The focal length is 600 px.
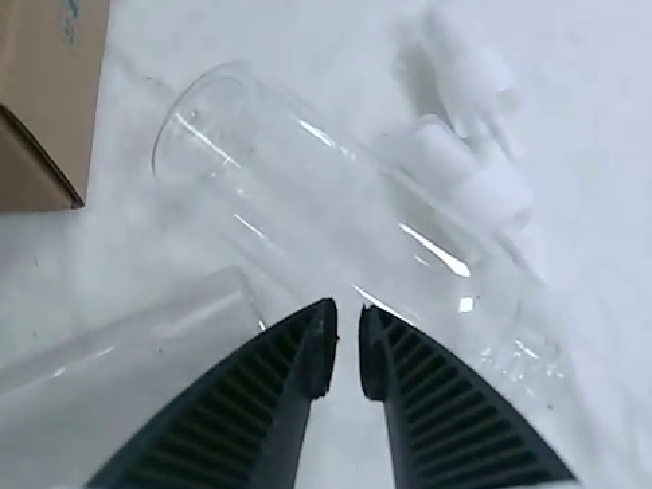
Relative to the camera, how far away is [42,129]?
0.15 meters

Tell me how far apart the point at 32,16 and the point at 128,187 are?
0.05 m

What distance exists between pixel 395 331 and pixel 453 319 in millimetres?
51

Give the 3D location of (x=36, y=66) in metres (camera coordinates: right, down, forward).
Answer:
(-0.069, -0.042, 0.151)

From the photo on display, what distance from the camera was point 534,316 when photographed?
17.3 cm

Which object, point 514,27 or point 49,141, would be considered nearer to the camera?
point 49,141

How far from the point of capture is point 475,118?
196mm

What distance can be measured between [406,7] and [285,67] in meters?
0.05

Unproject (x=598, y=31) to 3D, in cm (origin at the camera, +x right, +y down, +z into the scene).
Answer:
(9.9, -7.8, 21.5)

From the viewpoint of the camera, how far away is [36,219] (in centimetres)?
17.9

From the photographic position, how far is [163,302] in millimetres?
171

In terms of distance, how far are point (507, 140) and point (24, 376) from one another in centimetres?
15.6

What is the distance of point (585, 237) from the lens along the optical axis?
183 mm

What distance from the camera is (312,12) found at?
0.21m

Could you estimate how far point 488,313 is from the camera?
0.17 metres

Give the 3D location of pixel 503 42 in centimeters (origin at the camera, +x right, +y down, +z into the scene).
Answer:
(6.3, -7.2, 21.1)

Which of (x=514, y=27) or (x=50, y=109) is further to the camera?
(x=514, y=27)

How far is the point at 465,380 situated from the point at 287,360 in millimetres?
34

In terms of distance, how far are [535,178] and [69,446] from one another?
153 mm

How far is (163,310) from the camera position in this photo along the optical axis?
0.17 m
